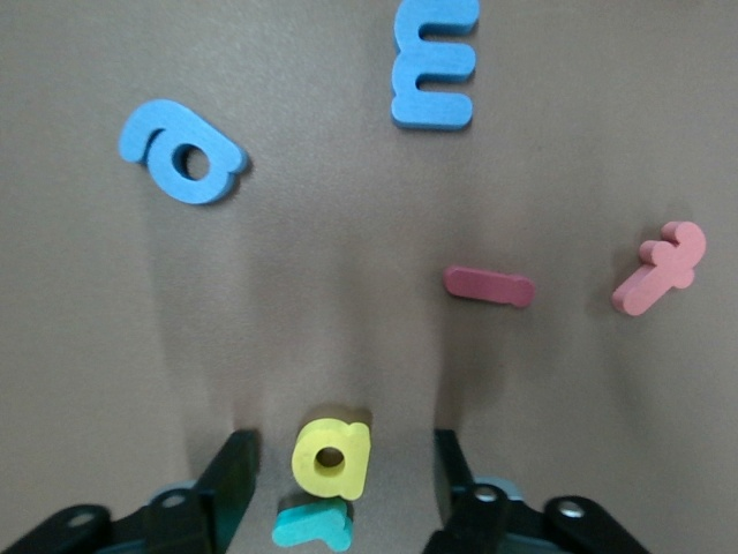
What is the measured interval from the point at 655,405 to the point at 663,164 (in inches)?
3.25

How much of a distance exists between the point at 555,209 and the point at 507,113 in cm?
3.4

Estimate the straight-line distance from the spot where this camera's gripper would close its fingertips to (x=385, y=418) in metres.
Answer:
0.023

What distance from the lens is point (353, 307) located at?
0.149 metres

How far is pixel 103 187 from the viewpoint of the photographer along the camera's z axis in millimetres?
143

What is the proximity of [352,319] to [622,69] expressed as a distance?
11.7 centimetres

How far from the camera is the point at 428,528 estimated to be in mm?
161

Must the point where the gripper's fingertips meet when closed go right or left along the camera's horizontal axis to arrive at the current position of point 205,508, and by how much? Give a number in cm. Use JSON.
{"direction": "left", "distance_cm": 3.4}

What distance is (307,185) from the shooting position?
14.3 cm

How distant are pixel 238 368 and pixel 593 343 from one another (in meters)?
0.121

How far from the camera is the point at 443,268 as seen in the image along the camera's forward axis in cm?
14.8

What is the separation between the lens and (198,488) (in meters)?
0.119

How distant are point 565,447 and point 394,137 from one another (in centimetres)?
12.2

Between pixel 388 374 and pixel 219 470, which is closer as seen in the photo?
pixel 219 470

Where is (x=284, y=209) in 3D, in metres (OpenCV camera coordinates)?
(-0.029, -0.023, 0.144)

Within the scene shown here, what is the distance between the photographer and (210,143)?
133 millimetres

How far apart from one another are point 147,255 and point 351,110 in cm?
8.1

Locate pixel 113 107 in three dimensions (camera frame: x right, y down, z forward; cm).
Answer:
(-8.2, -5.5, 13.9)

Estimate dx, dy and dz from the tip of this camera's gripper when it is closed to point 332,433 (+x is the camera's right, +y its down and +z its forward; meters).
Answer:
(-0.003, -0.012, -0.016)

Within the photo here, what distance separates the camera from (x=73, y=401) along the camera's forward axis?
152mm

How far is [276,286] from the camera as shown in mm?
148

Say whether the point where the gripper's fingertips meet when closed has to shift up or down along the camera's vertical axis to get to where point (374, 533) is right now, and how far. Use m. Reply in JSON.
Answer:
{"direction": "down", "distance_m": 0.029}

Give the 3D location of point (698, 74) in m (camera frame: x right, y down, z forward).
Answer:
(0.103, -0.066, 0.140)

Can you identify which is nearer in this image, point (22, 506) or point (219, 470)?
point (219, 470)
